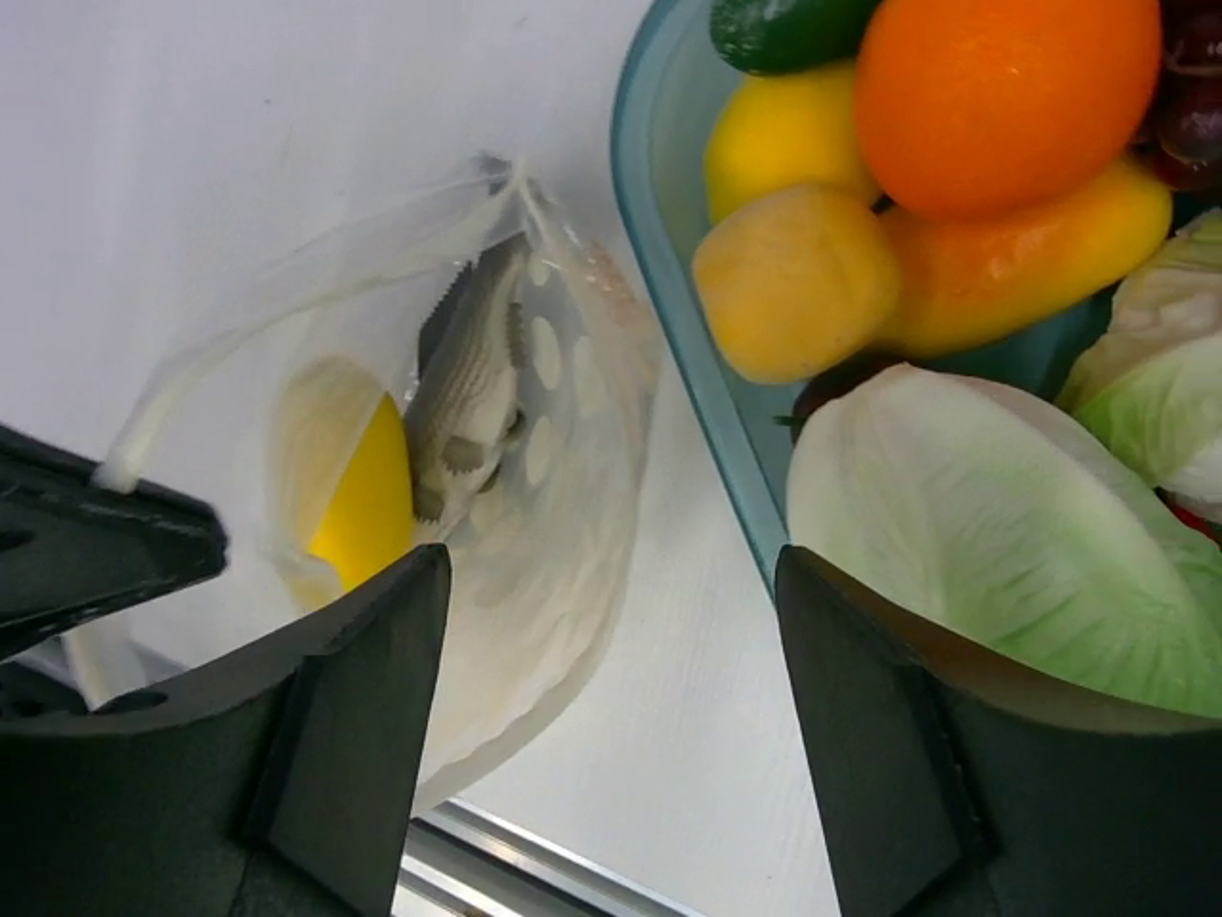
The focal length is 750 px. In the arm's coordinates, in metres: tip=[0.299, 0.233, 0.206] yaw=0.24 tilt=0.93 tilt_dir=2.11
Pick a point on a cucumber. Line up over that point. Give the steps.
Cucumber: at (760, 37)
Where the gripper would land: (734, 523)
Gap right in the image ≈ 0.013 m
Gap up in the image ≈ 0.153 m
Image right, in the arm's axes = (cos(yaw), sin(yaw)) = (cos(0.24), sin(0.24)) = (0.971, 0.238)
Image up, in the arm's axes = (-sin(yaw), cos(yaw)) = (-0.238, 0.971)
Move = gap right · image right + gap up · image up = 0.013 · (0.971, 0.238) + 0.153 · (-0.238, 0.971) = (-0.024, 0.152) m
New position = tip + move = (0.299, 0.233) + (-0.024, 0.152) = (0.275, 0.385) m
Distance to move = √((-0.024)² + 0.152²) = 0.154 m
Lined up to begin with (within 0.02 m)? 0.154 ≥ 0.02, so no
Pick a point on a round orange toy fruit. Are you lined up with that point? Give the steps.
Round orange toy fruit: at (995, 104)
Where the gripper would land: (734, 523)
Gap right in the image ≈ 0.076 m
Gap up in the image ≈ 0.109 m
Image right, in the arm's axes = (cos(yaw), sin(yaw)) = (cos(0.24), sin(0.24)) = (0.971, 0.238)
Image up, in the arm's axes = (-sin(yaw), cos(yaw)) = (-0.238, 0.971)
Move = gap right · image right + gap up · image up = 0.076 · (0.971, 0.238) + 0.109 · (-0.238, 0.971) = (0.048, 0.124) m
New position = tip + move = (0.299, 0.233) + (0.048, 0.124) = (0.347, 0.357) m
Distance to move = √(0.048² + 0.124²) = 0.133 m
Lined up (within 0.02 m)? 0.133 ≥ 0.02, so no
